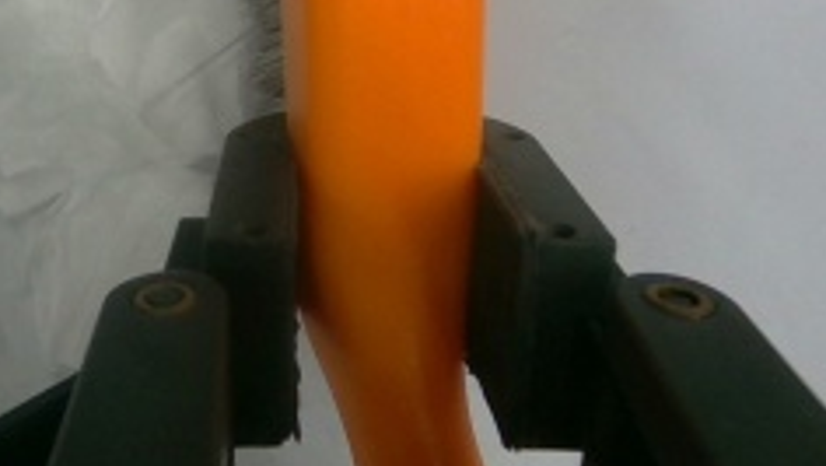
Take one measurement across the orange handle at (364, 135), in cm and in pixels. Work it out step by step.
Actual span ≈ 2.2 cm
Endpoints: (294, 138), (479, 132)
Span in pixels = sqrt((479 - 294)^2 + (138 - 132)^2) = 185 px
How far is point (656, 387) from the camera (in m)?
0.06
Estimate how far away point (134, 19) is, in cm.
16.9
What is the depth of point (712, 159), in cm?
17.7
